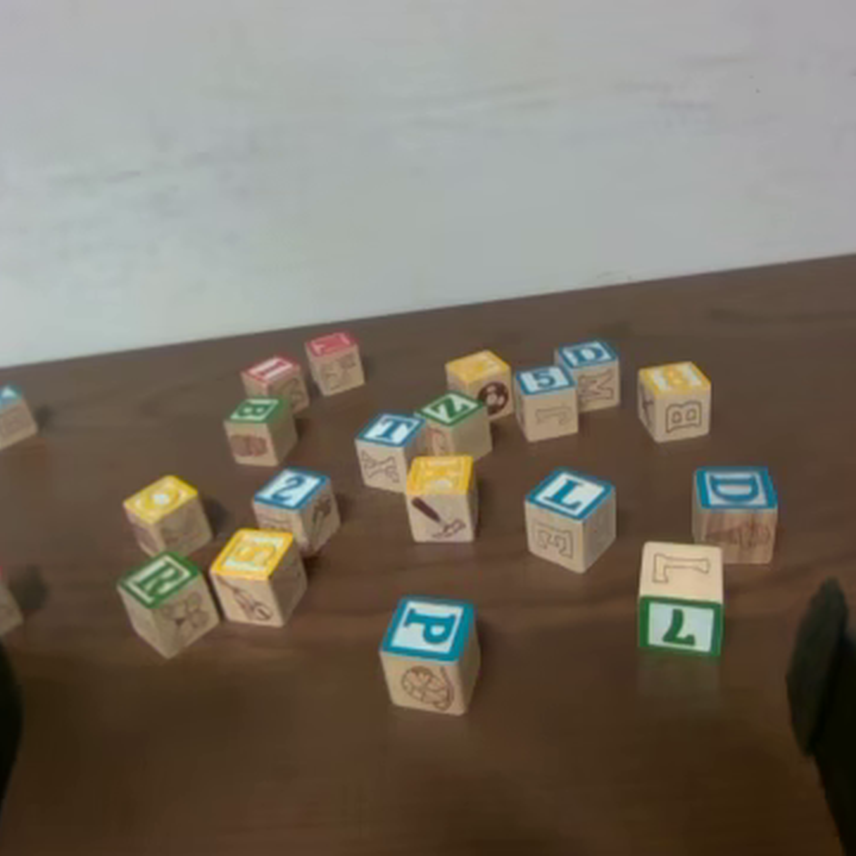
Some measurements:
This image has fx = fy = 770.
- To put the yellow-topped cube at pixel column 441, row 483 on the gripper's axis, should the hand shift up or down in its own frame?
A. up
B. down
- B. down
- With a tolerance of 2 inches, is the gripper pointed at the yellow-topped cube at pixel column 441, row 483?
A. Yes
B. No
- B. No
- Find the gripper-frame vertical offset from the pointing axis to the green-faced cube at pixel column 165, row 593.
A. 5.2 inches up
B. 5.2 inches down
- B. 5.2 inches down
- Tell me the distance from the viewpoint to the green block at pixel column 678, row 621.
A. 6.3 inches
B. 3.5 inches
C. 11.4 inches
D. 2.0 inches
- C. 11.4 inches
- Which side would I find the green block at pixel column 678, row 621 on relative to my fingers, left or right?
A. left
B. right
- B. right
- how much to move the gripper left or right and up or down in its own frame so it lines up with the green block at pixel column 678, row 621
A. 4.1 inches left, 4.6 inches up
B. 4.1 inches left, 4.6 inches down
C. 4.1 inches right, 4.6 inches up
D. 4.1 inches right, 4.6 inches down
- D. 4.1 inches right, 4.6 inches down
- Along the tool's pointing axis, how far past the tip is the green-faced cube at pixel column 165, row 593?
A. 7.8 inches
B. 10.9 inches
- A. 7.8 inches
